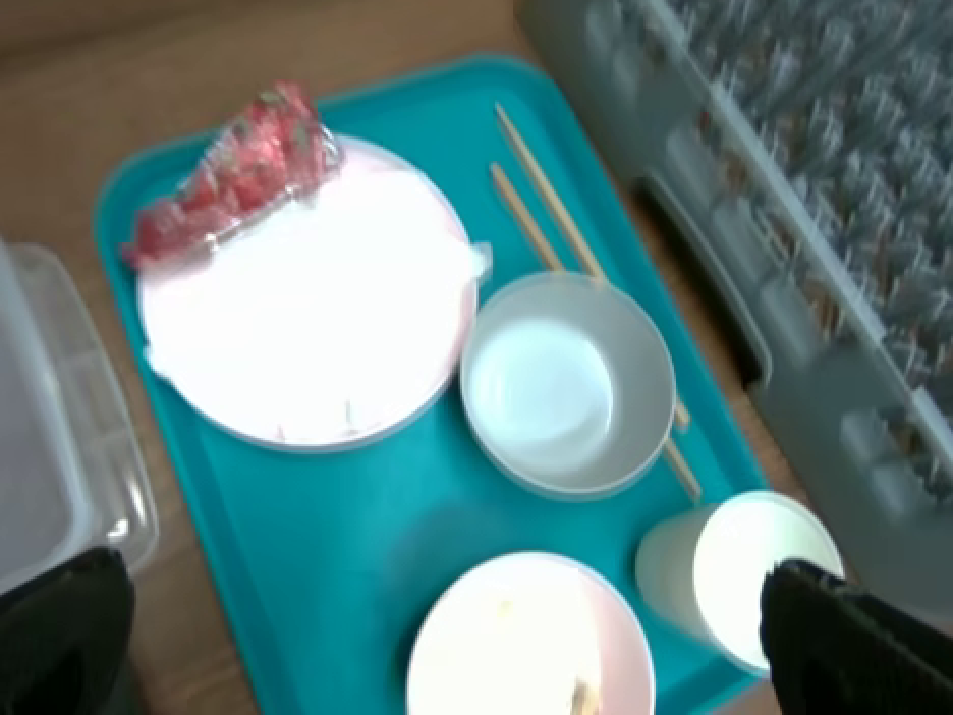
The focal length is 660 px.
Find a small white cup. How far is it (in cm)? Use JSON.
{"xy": [713, 551], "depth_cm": 30.2}
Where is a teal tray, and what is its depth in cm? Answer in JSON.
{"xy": [341, 534], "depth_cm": 35.8}
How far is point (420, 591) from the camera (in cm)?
35.6
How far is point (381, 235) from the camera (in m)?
0.403
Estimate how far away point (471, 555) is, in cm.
36.6
